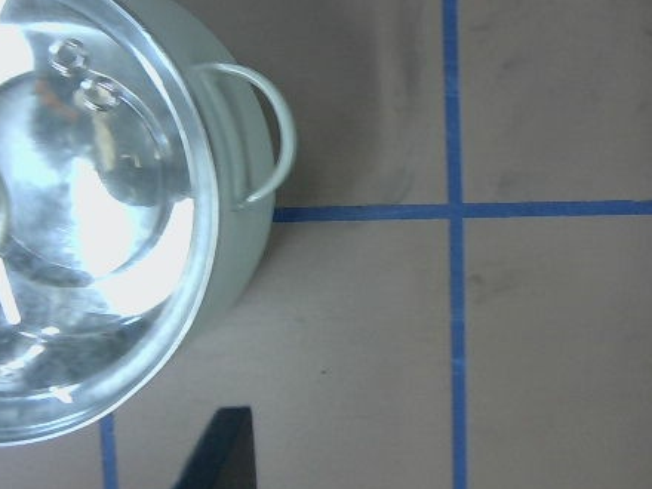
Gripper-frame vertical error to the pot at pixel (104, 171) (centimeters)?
up by 3.0 centimeters
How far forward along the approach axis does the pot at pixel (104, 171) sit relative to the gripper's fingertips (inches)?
~10.3 inches
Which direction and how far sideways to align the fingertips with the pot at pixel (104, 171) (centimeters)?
left by 19.7 centimeters
